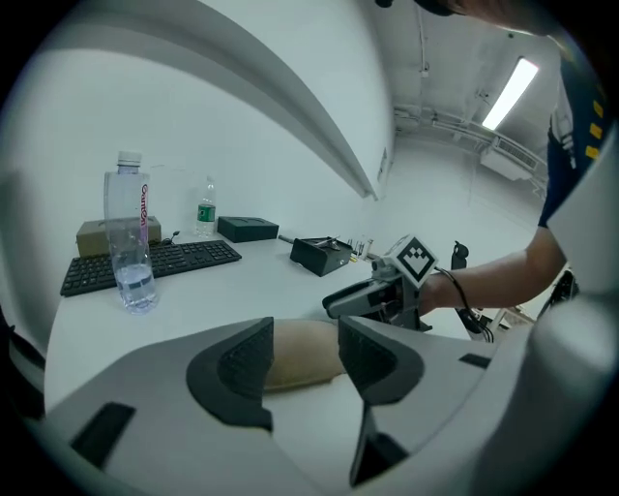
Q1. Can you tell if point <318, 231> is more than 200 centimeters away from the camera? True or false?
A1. false

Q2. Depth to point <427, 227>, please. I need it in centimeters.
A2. It's 232.8 centimeters away.

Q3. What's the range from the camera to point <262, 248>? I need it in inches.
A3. Its depth is about 21.3 inches.

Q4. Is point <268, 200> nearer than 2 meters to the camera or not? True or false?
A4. true

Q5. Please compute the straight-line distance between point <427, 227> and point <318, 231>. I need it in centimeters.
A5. approx 238.5 centimeters

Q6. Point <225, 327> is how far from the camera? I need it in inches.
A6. It's about 2.7 inches away.

